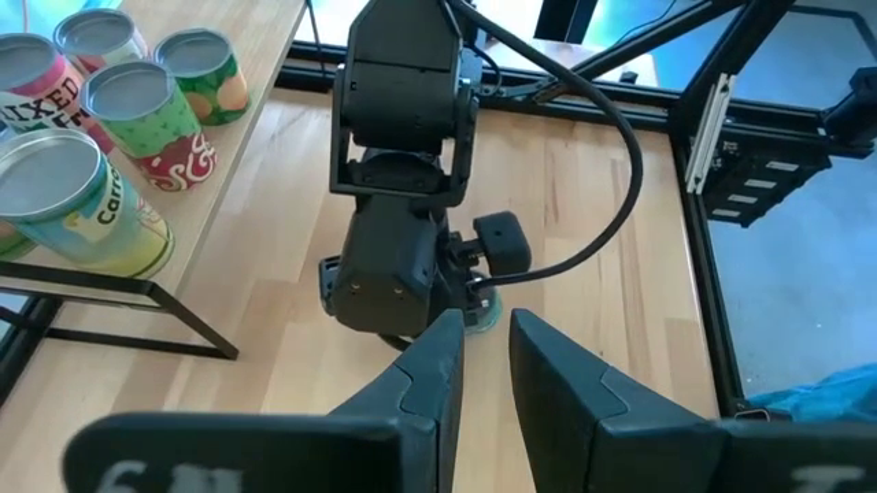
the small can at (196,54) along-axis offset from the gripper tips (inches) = 13.0
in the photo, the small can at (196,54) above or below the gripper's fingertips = above
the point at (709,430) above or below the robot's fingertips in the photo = below
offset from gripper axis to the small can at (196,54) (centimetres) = left 23.0, then up 8.7
